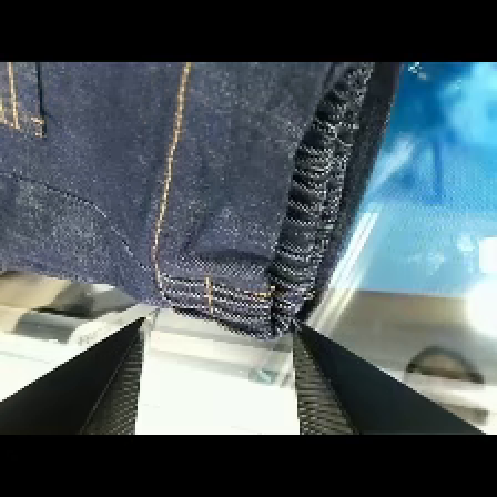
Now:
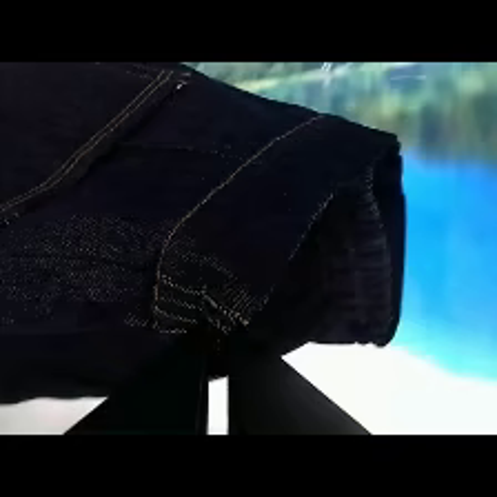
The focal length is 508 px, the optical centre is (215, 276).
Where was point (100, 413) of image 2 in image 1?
on the gripper
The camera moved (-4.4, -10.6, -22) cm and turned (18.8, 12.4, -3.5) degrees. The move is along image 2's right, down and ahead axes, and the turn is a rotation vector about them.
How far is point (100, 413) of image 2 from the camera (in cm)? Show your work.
In image 1: it moves with the camera, so can't triangulate
Depth by eye ≈ 14.9 cm
